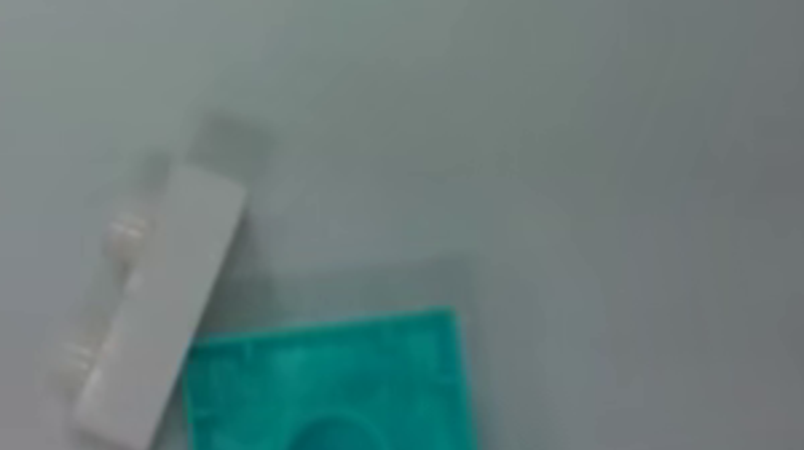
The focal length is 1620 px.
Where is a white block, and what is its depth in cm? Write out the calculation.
Position in the image: (183, 253)
Endpoints: (95, 436), (200, 169)
Apparent size = sqrt((200 - 95)^2 + (436 - 169)^2) = 287 px
Actual size ≈ 3.1 cm
Depth = focal length * actual size / apparent size = 1620 * 3.1 / 287 = 17.5 cm
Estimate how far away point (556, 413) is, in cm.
19.1
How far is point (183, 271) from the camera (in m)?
0.180
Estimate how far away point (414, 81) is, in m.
0.201
